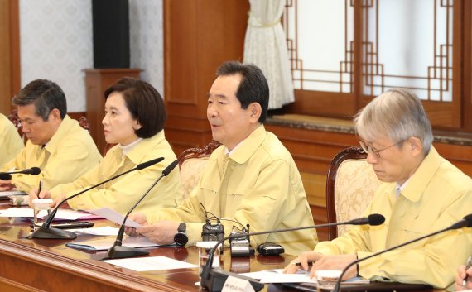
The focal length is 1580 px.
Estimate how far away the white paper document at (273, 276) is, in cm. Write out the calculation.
Opposite edges: (241, 275), (309, 274)
True size ≈ 19.3 cm
Size in pixels = sqrt((309 - 241)^2 + (275 - 274)^2) = 68 px
Distance = focal length * true size / size in pixels = 1580 * 19.3 / 68 = 448.4 cm
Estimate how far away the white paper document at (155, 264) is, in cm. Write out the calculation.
Opposite edges: (102, 261), (197, 266)
True size ≈ 29.7 cm
Size in pixels = sqrt((197 - 102)^2 + (266 - 261)^2) = 95 px
Distance = focal length * true size / size in pixels = 1580 * 29.7 / 95 = 494.0 cm
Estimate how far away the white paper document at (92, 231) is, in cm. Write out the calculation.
Opposite edges: (66, 229), (118, 229)
True size ≈ 19.4 cm
Size in pixels = 118 - 66 = 52 px
Distance = focal length * true size / size in pixels = 1580 * 19.4 / 52 = 589.5 cm
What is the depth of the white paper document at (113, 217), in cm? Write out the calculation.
Opposite edges: (96, 209), (139, 227)
True size ≈ 16.3 cm
Size in pixels = sqrt((139 - 96)^2 + (227 - 209)^2) = 47 px
Distance = focal length * true size / size in pixels = 1580 * 16.3 / 47 = 548.0 cm
